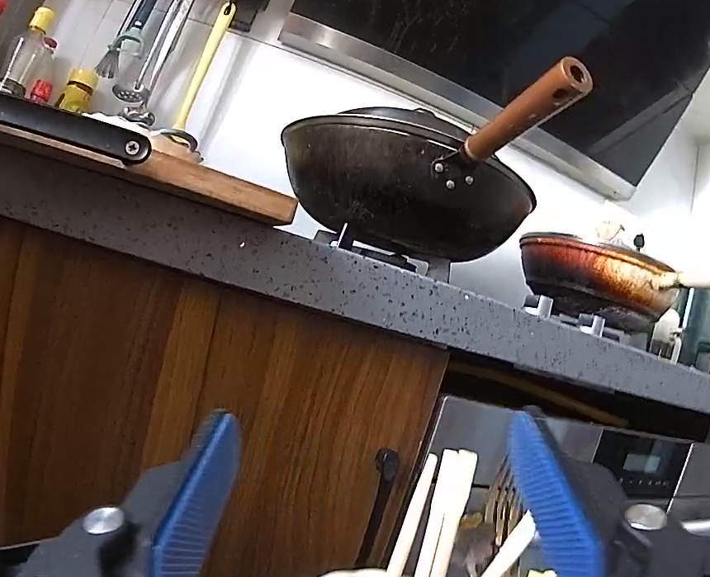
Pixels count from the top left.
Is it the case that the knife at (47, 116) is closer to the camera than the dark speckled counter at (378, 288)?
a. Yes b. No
a
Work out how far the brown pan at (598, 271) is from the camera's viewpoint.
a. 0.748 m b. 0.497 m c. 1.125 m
a
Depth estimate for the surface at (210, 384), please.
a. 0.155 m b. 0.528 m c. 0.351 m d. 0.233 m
c
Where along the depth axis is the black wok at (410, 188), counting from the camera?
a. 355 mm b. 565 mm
b
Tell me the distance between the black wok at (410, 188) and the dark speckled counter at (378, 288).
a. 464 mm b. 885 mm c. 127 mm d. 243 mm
d
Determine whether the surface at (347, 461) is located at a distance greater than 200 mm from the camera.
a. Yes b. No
a
